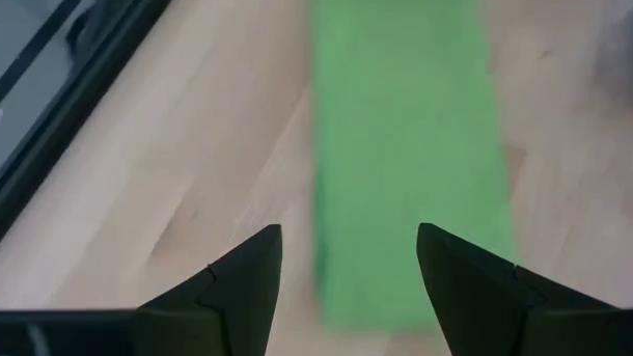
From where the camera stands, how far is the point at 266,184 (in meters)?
0.27

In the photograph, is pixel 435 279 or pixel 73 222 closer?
pixel 435 279

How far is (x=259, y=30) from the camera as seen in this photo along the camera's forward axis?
30.7 centimetres

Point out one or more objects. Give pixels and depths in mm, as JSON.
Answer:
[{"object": "strip", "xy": [408, 148], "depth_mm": 270}]

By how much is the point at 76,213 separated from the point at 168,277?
94 mm

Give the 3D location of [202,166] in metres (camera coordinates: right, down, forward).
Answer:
(-0.092, -0.009, 0.272)

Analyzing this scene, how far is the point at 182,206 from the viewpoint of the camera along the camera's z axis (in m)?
0.26

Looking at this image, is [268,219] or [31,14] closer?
[268,219]

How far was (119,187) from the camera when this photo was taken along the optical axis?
270mm

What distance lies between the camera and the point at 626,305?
0.23 metres

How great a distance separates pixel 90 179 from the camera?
0.27m

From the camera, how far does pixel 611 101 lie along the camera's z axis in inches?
10.79

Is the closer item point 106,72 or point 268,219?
point 268,219

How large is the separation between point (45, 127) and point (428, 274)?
314mm

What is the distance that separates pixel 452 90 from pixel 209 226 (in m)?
0.23

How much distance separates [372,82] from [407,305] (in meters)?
0.18

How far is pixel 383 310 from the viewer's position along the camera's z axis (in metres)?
0.24

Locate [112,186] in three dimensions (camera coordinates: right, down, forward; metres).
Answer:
(-0.164, 0.007, 0.271)
